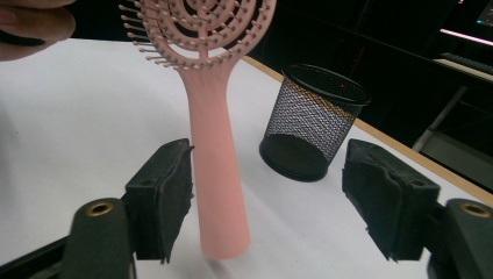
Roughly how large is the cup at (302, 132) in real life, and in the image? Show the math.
True size ≈ 12.7 cm
Opposite edges: (282, 173), (333, 72)
Size in the image = √((333 - 282)² + (173 - 72)²) = 113 px
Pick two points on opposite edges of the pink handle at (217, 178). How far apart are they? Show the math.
True size ≈ 10.3 cm
Opposite edges: (204, 70), (227, 258)
Size in the image = √((227 - 204)² + (258 - 70)²) = 189 px
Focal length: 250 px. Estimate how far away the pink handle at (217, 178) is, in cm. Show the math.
Depth = focal length × true size / size in the image = 250 × 10.3 / 189 = 13.6 cm
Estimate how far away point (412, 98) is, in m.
1.433
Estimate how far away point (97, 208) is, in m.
0.063
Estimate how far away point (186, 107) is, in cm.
33.6
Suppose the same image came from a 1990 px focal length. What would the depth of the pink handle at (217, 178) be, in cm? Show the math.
Depth = focal length × true size / size in the image = 1990 × 10.3 / 189 = 108.4 cm
